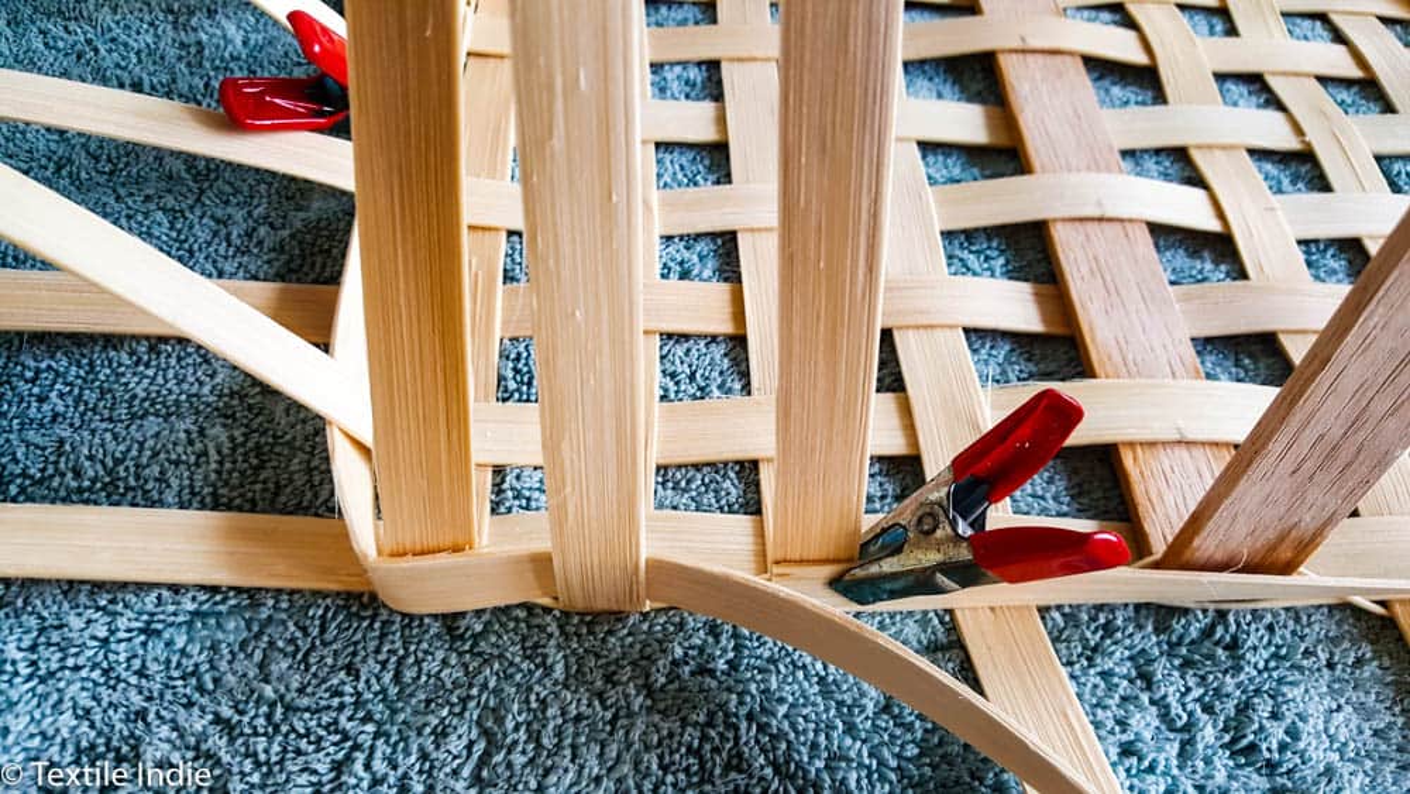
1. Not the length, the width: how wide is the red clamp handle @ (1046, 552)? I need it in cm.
approximately 1.0 centimetres
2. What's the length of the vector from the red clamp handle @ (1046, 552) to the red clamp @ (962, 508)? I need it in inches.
approximately 0.9 inches
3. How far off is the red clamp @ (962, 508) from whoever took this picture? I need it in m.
approximately 0.313 metres
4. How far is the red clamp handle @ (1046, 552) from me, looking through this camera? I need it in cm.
approximately 29.8 centimetres
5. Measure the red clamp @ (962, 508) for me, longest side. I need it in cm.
approximately 5.6 centimetres
